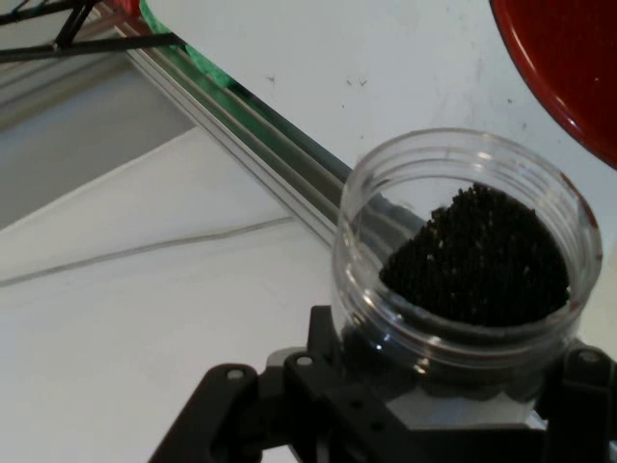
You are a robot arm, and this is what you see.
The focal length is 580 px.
### Pick the nearer of point (192, 300) and the red bowl located at (569, 68).
red bowl located at (569, 68)

### What's the distance between the red bowl located at (569, 68) and point (319, 399)? [centimetres]
16.0

### Depth-wise, point (111, 216) or point (149, 313): which comes first?
point (149, 313)

